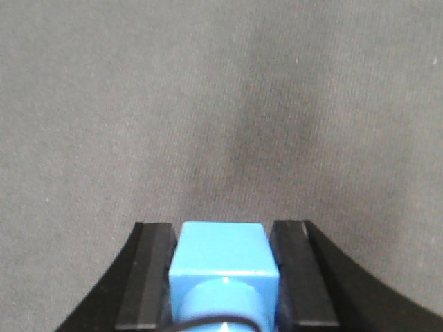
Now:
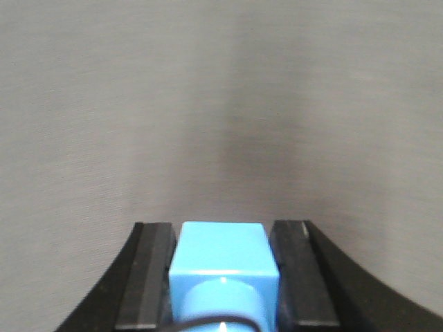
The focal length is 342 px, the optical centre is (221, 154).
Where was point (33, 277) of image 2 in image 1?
[100, 230]
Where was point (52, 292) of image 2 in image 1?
[118, 247]
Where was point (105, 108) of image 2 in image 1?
[184, 71]
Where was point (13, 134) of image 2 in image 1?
[90, 87]
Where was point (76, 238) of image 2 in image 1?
[145, 197]
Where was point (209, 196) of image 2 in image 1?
[282, 172]
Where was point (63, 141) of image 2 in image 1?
[139, 100]
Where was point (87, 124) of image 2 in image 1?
[165, 85]
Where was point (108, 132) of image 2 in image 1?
[185, 95]
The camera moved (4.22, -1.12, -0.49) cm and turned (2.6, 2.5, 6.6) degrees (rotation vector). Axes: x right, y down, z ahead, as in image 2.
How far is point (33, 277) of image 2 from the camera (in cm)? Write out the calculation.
Same point in image 1: (100, 230)
Lens distortion: small
With the camera's turn undone = (100, 230) rotated by (-2.6, -2.5, -6.6) degrees = (92, 263)
Disparity in x = 92 − 33 = 59 px
Pixels from centre = 92 − 221 = -129 px
Depth = (focal length × move right − pixels from centre × move ahead) ÷ disparity = (342 × 4.22 − (-129) × (-0.49)) ÷ 59 = (1443.24 − 63.21) ÷ 59 = 1380.03 ÷ 59 = 23.4 cm
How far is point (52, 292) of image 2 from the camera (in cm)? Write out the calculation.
Same point in image 1: (118, 247)
Lens distortion: small
With the camera's turn undone = (118, 247) rotated by (-2.6, -2.5, -6.6) degrees = (113, 278)
Disparity in x = 113 − 52 = 61 px
Pixels from centre = 113 − 221 = -108 px
Depth = (focal length × move right − pixels from centre × move ahead) ÷ disparity = (342 × 4.22 − (-108) × (-0.49)) ÷ 61 = (1443.24 − 52.92) ÷ 61 = 1390.32 ÷ 61 = 22.8 cm
